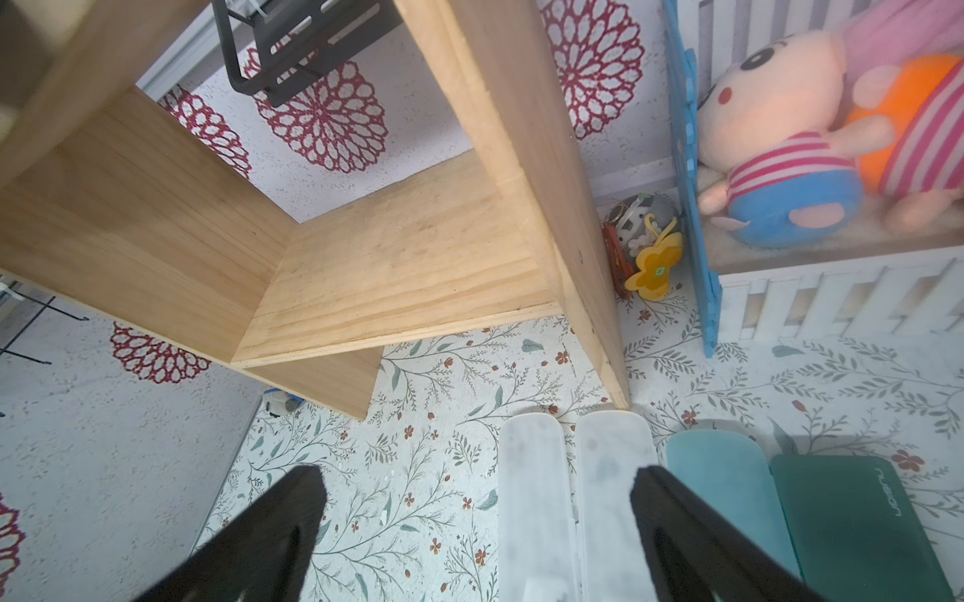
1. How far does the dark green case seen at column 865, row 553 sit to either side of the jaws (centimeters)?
Right: 27 cm
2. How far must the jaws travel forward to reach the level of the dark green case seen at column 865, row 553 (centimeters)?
8 cm
